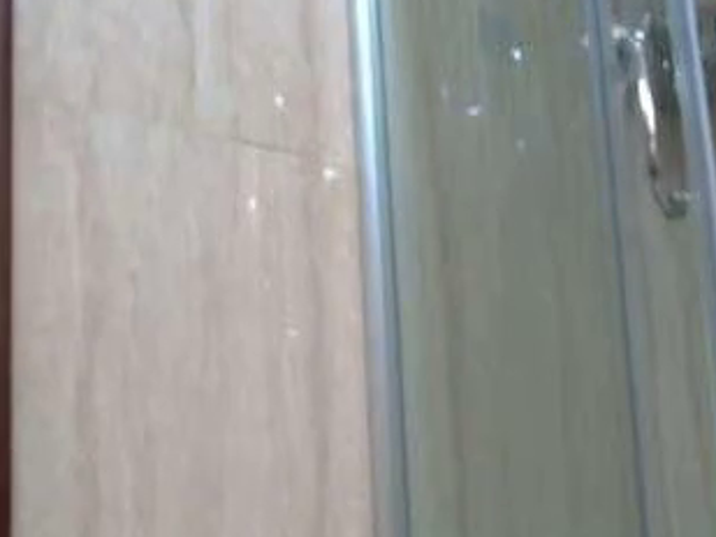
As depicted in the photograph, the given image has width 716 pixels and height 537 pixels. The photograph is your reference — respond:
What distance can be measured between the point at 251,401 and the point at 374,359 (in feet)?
0.652

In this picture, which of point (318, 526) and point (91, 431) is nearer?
point (91, 431)

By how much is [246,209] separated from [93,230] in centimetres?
21.2

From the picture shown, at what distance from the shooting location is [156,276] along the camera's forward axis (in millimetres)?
914

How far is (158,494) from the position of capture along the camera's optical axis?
86.1cm

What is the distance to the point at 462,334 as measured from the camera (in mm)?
980

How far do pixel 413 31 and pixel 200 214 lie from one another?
1.276ft

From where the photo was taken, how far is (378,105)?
1.155 metres

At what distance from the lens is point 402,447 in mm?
1048

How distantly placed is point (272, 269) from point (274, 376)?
109 mm

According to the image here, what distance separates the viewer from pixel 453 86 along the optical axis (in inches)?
41.33

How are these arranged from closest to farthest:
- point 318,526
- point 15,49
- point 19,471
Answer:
point 19,471, point 15,49, point 318,526

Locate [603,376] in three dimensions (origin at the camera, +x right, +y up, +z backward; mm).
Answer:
(249, -85, -809)

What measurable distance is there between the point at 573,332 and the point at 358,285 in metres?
0.343

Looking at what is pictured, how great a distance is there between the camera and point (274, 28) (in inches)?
43.22

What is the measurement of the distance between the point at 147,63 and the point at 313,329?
0.341m

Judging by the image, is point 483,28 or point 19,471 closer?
point 19,471

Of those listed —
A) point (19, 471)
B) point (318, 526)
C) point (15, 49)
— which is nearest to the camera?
point (19, 471)

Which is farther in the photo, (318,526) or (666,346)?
(318,526)

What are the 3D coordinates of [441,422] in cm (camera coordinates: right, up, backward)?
(10.7, -15.2, -100.6)

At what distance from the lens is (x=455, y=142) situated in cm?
103.5

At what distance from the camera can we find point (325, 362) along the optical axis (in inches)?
40.86

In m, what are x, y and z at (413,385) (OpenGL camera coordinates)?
(0.074, -0.122, -1.062)
